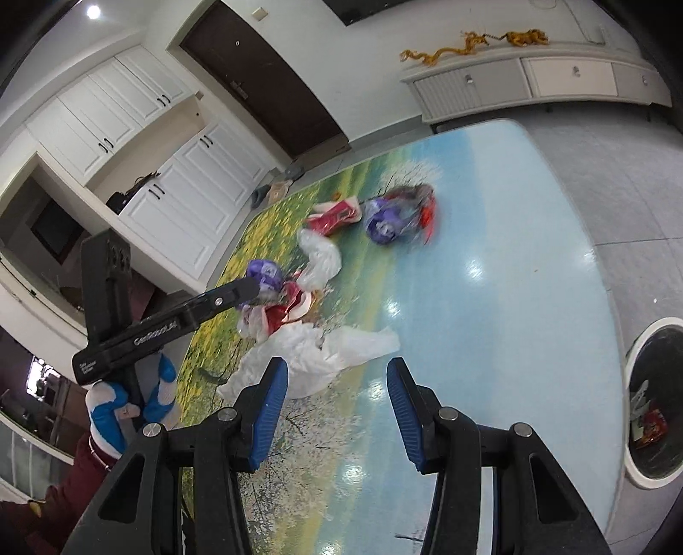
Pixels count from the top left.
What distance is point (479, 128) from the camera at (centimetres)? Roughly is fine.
28

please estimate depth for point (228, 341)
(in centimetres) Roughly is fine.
35

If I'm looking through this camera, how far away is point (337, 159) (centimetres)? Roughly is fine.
180

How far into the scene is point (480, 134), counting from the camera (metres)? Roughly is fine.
0.27

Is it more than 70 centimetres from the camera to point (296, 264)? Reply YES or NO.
NO.

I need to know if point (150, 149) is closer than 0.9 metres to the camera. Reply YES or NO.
NO.

